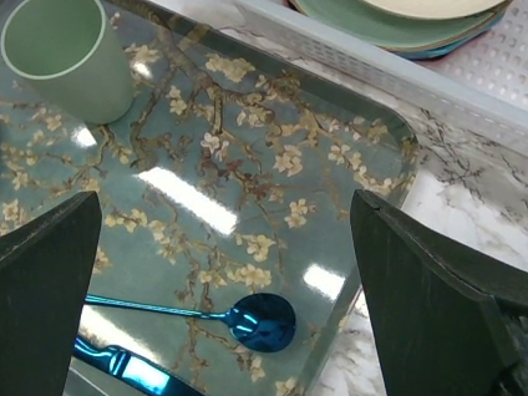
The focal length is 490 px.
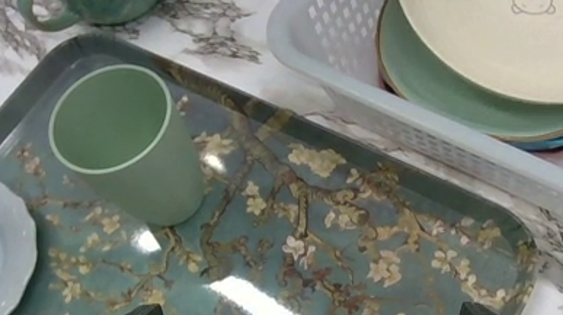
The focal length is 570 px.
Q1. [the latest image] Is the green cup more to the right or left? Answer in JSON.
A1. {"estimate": "left"}

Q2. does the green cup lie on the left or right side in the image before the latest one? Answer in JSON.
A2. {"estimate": "left"}

